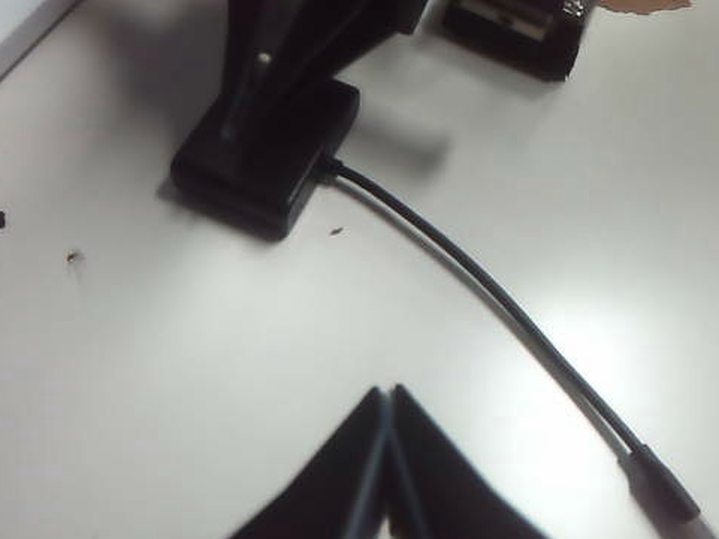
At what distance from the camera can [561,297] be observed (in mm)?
267

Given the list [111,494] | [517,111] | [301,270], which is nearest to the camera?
[111,494]

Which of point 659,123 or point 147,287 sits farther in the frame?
point 659,123

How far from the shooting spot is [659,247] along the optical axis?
0.281m

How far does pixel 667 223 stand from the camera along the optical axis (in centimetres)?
28.7

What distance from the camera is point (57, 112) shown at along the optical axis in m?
0.284

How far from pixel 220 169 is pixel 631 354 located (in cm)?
17.1

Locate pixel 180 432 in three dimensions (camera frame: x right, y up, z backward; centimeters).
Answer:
(-6.0, -5.5, -23.5)

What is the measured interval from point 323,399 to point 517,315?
0.079 m

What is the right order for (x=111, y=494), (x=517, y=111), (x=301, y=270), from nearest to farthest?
(x=111, y=494), (x=301, y=270), (x=517, y=111)

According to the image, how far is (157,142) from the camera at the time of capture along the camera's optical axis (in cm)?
28.2

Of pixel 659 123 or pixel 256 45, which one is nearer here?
pixel 256 45

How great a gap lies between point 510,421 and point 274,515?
0.189m

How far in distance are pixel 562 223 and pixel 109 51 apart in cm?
21.0

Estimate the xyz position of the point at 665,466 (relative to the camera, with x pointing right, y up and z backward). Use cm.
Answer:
(10.8, -6.9, -23.9)

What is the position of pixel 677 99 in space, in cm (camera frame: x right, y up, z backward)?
(15.3, 8.2, -31.8)

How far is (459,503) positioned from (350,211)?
20.9 centimetres

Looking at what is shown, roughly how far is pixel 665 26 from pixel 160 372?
0.294 m

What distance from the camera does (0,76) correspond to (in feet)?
0.948

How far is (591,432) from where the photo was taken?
0.243m

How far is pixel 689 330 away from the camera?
0.265m

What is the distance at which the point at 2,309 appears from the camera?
24.8 centimetres

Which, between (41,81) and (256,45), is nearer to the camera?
(256,45)
